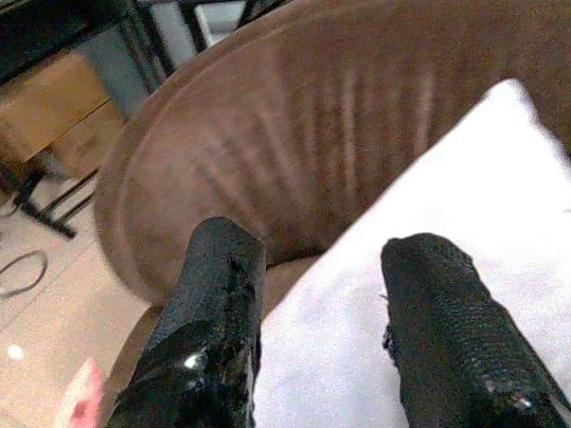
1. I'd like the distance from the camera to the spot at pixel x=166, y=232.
562 mm
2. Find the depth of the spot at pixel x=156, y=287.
589 mm
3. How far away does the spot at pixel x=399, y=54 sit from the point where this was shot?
494 mm
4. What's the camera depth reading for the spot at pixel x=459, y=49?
460 mm
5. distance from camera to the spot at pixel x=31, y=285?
1339 mm
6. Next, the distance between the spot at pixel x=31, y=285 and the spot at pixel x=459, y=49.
1372 mm
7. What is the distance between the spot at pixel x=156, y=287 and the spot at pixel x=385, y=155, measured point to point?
351 mm
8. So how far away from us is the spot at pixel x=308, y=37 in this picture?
544 mm
